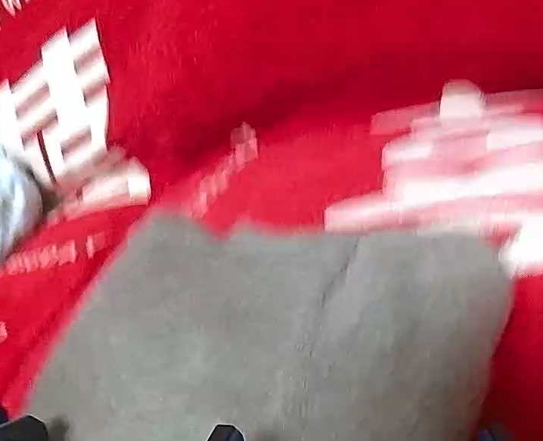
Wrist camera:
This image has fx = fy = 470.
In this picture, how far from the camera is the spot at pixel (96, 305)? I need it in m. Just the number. 0.241
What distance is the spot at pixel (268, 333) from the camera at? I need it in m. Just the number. 0.174
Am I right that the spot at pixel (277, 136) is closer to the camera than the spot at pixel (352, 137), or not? no
